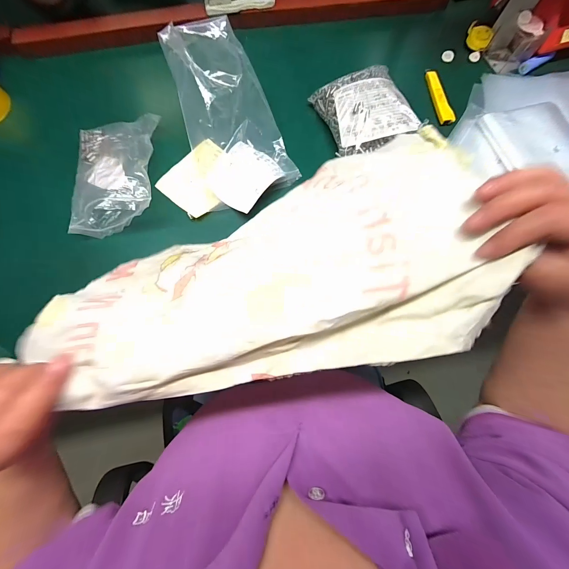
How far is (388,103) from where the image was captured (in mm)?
378

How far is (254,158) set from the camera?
1.298ft

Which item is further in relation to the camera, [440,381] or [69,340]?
[440,381]

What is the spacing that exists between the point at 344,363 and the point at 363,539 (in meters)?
0.108

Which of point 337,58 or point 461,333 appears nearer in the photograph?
point 461,333

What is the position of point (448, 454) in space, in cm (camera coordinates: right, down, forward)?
(13.7, 14.1, 21.3)

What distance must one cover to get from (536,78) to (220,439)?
0.774 m

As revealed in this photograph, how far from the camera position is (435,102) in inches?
17.26

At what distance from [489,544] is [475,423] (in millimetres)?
156

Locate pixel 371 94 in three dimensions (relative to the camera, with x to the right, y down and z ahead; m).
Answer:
(0.130, -0.282, 0.380)

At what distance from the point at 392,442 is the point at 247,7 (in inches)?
28.02

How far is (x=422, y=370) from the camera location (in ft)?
1.649

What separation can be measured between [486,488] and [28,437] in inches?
12.32

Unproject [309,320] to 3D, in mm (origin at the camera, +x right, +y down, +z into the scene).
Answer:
(17, 25, 176)

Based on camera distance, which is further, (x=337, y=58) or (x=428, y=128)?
(x=337, y=58)

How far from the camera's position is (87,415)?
1.792ft

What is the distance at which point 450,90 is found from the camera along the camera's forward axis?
1.510 feet

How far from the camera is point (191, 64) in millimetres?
328

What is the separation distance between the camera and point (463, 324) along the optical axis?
0.186 meters

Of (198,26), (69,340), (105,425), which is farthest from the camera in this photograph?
(105,425)

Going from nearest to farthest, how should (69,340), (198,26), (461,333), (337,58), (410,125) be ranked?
1. (461,333)
2. (69,340)
3. (198,26)
4. (410,125)
5. (337,58)

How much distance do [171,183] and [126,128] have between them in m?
0.131

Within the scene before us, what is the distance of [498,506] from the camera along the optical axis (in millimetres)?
177
